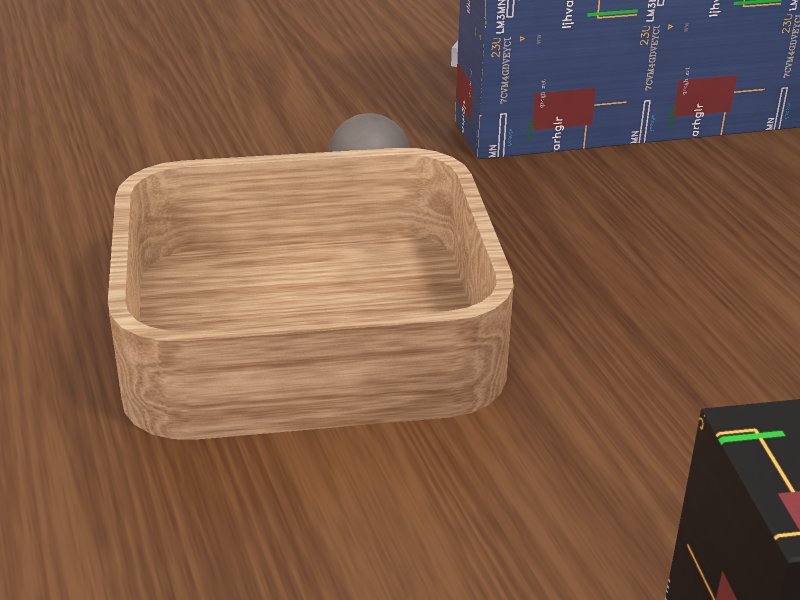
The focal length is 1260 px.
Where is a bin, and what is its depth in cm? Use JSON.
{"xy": [306, 270], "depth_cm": 70.7}
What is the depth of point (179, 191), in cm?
70.0
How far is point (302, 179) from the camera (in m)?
0.71
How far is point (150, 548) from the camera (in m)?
0.53
